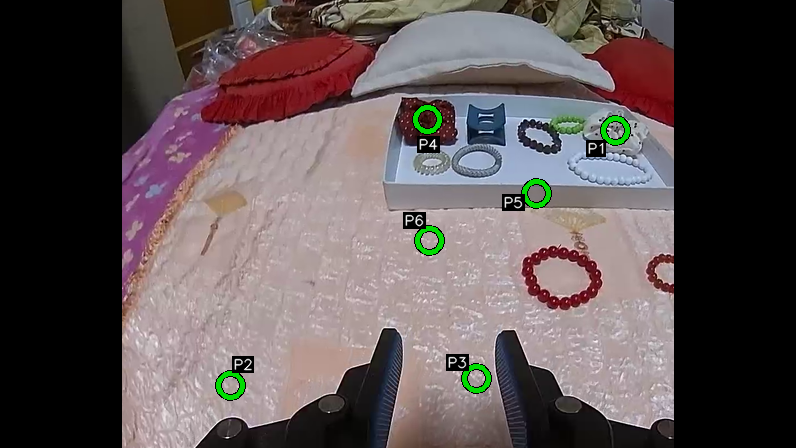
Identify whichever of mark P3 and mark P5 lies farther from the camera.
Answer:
mark P5
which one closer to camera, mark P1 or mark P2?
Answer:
mark P2
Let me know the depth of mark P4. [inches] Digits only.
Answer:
16.8
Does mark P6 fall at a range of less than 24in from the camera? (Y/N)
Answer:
Y
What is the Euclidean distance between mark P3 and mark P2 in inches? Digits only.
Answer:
7.1
